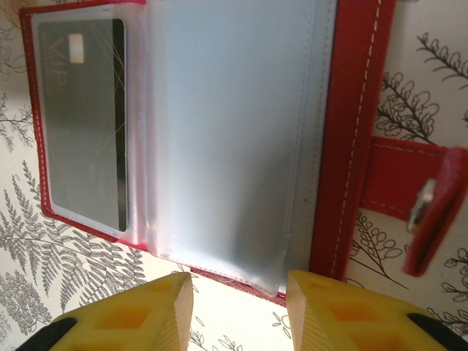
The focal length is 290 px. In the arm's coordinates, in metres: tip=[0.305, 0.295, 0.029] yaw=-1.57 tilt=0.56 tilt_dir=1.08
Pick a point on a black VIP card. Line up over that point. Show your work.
Black VIP card: pixel (82, 53)
Going straight down, the gripper lands at: (254, 268)
Offset right in the image: about -0.073 m
Offset up in the image: about 0.081 m
Image right, in the arm's axes = (cos(yaw), sin(yaw)) = (cos(-1.57), sin(-1.57)) = (0.001, -1.000)
Image up, in the arm's axes = (-sin(yaw), cos(yaw)) = (1.000, 0.001)
Move = offset right * image right + offset up * image up = -0.073 * (0.001, -1.000) + 0.081 * (1.000, 0.001) = (0.081, 0.073) m
Goal = tip + move = (0.305, 0.295) + (0.081, 0.073) = (0.386, 0.368) m
Length of the move = sqrt(0.081^2 + 0.073^2) = 0.109 m
Lined up to begin with (within 0.02 m)? 0.109 >= 0.02, so no
